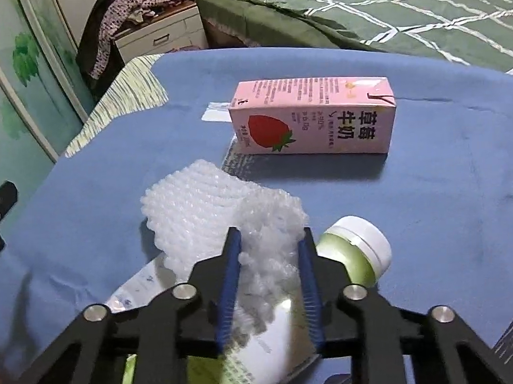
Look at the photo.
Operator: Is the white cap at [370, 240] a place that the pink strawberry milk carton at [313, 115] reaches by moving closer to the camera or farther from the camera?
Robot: Closer
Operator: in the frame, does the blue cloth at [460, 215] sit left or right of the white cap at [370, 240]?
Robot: Right
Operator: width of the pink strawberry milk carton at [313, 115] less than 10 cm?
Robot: Yes
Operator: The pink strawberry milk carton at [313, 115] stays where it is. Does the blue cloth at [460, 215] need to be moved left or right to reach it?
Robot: Left
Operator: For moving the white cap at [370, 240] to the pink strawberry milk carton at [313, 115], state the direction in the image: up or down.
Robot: Up
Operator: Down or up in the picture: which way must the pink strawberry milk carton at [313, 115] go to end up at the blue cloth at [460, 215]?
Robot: Down
